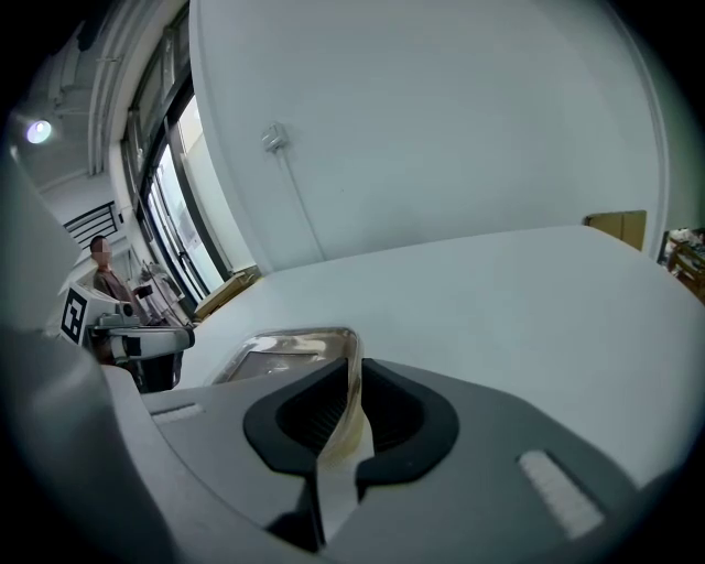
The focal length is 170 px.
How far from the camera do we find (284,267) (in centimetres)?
74.9

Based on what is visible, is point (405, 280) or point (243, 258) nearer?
point (405, 280)

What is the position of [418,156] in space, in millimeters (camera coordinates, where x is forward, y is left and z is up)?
(407, -188, 360)

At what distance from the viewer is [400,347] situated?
19.1 centimetres

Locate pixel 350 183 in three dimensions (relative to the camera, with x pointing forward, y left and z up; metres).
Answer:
(0.499, 0.011, 0.313)

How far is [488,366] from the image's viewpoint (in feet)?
0.416

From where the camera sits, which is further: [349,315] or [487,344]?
[349,315]

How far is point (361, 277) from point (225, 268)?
1.599 metres

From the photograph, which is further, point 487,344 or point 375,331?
point 375,331

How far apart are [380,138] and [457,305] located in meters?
0.503

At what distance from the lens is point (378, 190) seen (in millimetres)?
488

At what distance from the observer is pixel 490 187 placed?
0.383m

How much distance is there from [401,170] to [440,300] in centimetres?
41.7

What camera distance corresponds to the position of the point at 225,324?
16.42 inches

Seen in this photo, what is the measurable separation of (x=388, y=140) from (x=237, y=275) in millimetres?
839

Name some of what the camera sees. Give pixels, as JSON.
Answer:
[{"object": "tan tray", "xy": [290, 344]}]

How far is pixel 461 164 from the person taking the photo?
380 millimetres

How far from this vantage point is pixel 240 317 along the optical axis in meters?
0.423
